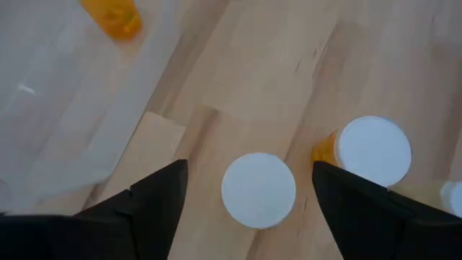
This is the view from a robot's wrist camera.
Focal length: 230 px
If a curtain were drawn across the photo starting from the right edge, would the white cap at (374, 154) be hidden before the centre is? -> yes
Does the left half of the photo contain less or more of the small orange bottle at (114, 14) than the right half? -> more
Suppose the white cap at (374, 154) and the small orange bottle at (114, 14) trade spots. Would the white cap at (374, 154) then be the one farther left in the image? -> yes
